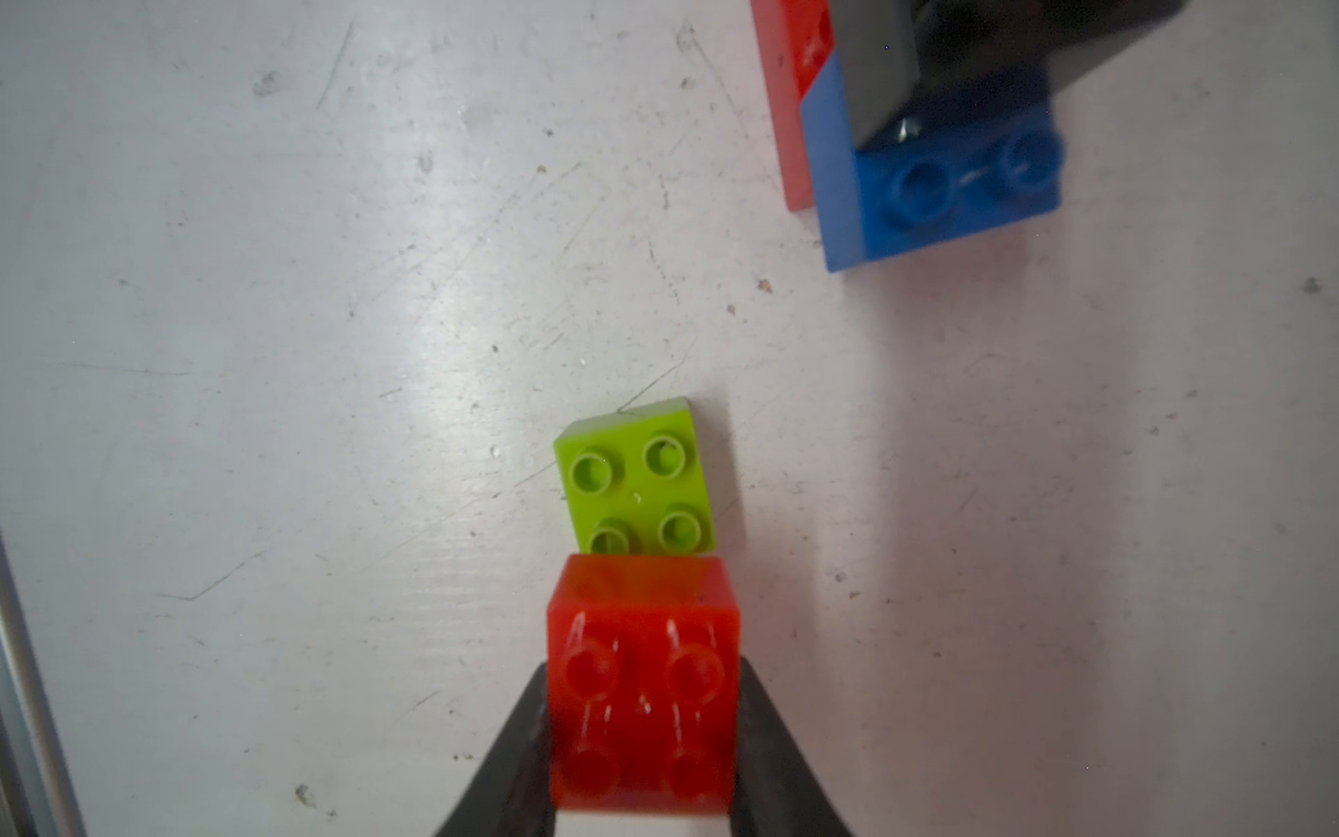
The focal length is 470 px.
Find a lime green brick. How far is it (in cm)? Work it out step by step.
Position in the image: (630, 463)
Endpoints: (567, 501), (702, 472)
Size in pixels = √((702 − 567)² + (501 − 472)²) = 138 px
True size ≈ 3.4 cm
Distance = focal length × true size / size in pixels = 470 × 3.4 / 138 = 11.6 cm
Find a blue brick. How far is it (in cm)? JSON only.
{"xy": [969, 178], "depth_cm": 7.7}
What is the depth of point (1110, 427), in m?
0.12
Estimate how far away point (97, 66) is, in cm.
11.6
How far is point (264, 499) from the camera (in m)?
0.13
